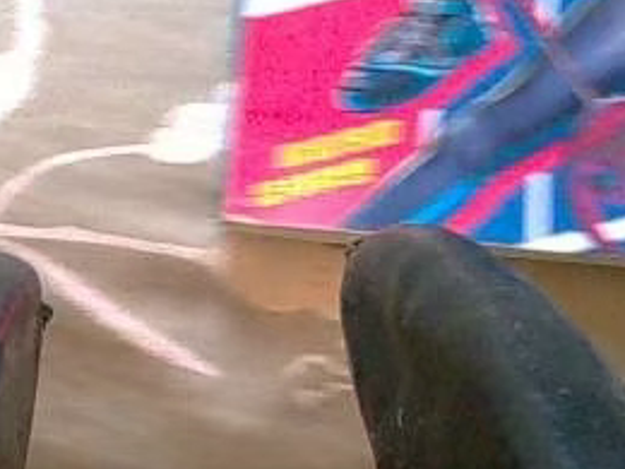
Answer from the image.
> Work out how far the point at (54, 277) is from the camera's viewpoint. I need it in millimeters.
I'd say 228 millimeters.
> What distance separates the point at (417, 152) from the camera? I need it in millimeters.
It's 231 millimeters away.
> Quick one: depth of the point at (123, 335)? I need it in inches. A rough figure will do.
Roughly 9 inches.
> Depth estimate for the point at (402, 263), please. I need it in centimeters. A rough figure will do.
Approximately 9 centimeters.
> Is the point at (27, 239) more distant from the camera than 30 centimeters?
no
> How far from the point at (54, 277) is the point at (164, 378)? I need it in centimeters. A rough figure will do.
About 4 centimeters.
